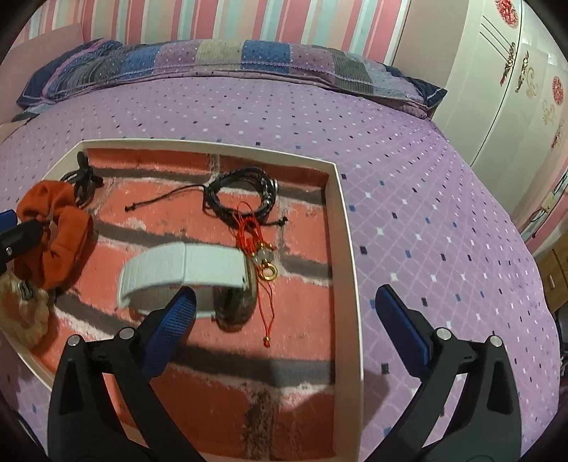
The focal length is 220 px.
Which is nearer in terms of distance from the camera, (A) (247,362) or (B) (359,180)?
(A) (247,362)

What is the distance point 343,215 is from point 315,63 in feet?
2.344

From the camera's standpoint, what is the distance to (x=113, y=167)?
0.660ft

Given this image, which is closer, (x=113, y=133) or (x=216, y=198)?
(x=216, y=198)

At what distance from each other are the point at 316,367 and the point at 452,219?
0.887 feet

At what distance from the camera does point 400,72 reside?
2.849 ft

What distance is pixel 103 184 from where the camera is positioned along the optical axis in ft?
0.592

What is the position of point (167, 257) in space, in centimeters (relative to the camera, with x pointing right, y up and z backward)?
(-5.4, -1.4, -9.2)

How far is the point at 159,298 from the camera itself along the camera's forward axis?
0.121 metres

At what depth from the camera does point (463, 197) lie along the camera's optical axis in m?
0.304

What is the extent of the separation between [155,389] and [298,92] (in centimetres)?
64.9

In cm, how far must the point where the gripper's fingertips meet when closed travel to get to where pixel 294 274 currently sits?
2.7

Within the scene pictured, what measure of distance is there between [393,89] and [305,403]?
0.953m

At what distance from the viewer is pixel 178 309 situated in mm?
86

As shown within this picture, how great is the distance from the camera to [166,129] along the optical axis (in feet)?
0.905

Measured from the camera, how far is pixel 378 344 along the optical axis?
0.419 feet

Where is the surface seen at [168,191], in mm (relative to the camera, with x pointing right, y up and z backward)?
(-111, 33, -189)

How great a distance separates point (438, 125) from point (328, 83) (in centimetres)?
54.0

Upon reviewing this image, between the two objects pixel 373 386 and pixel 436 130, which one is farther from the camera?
pixel 436 130

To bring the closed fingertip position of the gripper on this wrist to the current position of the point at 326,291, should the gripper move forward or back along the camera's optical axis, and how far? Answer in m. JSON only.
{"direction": "forward", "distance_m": 0.021}

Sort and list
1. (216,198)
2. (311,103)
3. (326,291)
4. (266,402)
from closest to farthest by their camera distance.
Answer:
(266,402) < (326,291) < (216,198) < (311,103)

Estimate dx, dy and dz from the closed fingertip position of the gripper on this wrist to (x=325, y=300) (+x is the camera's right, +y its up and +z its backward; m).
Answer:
(0.028, -0.015, -0.016)

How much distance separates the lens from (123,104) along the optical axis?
1.192 feet

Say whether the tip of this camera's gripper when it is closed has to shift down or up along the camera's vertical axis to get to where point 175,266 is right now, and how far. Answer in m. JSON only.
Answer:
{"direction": "up", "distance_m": 0.018}

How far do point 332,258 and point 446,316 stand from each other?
0.124 m

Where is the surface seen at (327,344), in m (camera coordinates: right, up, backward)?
(0.028, -0.075, -0.124)

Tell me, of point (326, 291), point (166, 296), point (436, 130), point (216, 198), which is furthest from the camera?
point (436, 130)
